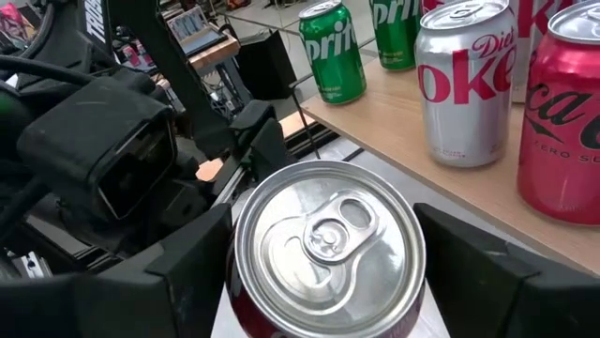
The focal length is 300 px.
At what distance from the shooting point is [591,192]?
173mm

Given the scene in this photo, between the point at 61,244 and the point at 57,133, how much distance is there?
0.553 metres

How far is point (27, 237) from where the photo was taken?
0.492m

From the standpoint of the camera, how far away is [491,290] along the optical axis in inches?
2.65

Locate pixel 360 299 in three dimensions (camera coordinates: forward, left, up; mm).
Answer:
(78, -16, -33)

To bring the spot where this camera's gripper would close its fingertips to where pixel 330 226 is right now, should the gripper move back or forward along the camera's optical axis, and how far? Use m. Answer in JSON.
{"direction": "back", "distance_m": 0.022}

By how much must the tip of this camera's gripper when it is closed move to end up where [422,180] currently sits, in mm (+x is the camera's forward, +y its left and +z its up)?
(172, -104, 9)

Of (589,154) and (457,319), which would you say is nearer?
(457,319)

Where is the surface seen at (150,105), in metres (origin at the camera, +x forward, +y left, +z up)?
(0.132, 0.065, 0.028)

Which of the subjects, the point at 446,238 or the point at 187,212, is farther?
the point at 187,212

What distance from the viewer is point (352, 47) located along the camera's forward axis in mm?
376

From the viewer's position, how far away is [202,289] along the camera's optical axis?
7.1 centimetres

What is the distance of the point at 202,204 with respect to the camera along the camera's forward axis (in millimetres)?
162

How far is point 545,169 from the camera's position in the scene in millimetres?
185

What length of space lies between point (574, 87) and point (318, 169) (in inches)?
5.67

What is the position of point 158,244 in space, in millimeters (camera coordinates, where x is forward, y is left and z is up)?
(72, 33, -18)

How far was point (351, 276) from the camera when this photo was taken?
0.265 feet

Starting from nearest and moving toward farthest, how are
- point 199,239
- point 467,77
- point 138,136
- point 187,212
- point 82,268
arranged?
point 199,239, point 138,136, point 187,212, point 467,77, point 82,268

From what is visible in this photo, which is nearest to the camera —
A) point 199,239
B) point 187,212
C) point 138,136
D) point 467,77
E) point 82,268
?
point 199,239

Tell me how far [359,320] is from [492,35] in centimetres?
20.1

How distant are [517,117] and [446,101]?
116 millimetres

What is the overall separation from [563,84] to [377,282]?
0.150 metres

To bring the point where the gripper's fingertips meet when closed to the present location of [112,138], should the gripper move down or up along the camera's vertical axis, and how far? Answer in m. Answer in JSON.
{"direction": "up", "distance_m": 0.032}

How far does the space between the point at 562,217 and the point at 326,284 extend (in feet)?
0.654

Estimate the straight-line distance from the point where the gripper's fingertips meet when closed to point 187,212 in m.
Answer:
0.083

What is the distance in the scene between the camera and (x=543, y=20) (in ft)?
0.745

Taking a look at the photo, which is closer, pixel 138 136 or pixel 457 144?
pixel 138 136
